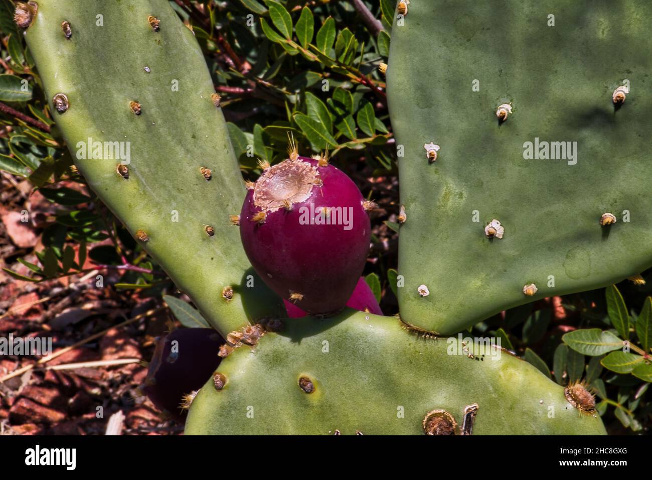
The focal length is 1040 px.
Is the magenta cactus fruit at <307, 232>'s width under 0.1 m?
yes

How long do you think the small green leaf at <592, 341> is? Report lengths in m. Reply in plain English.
The longest side of the small green leaf at <592, 341> is approximately 0.028 m.

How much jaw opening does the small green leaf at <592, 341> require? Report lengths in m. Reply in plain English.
The estimated width of the small green leaf at <592, 341> is 0.012 m.

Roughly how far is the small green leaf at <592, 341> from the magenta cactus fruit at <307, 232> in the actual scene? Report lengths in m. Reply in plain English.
The small green leaf at <592, 341> and the magenta cactus fruit at <307, 232> sit about 0.172 m from each other.

